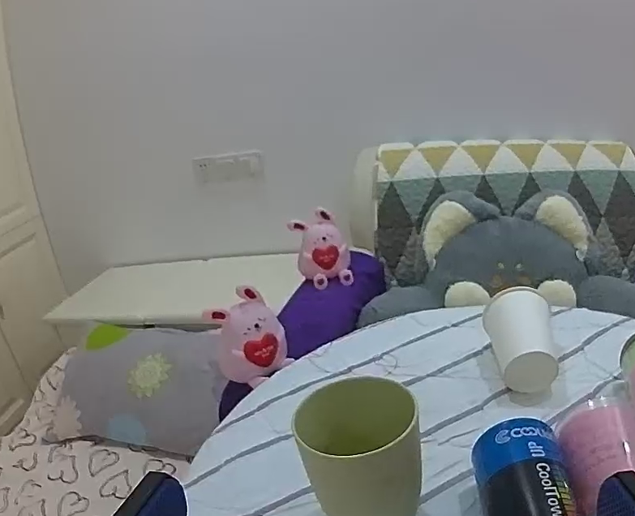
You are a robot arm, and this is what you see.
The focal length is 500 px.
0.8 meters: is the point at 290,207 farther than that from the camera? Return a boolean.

True

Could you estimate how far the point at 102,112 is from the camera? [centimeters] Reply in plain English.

The depth of the point at 102,112 is 159.4 centimeters.

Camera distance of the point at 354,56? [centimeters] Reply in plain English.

In camera coordinates, the point at 354,56 has a depth of 126.5 centimeters.

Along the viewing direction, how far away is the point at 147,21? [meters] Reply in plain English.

Relative to the camera, the point at 147,21 sits at a depth of 1.409 meters.

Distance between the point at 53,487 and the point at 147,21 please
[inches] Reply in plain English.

Measured in 3D, the distance from the point at 53,487 to the point at 147,21 is 53.1 inches.

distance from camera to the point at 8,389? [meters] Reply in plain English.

Looking through the camera, the point at 8,389 is about 1.669 meters away.

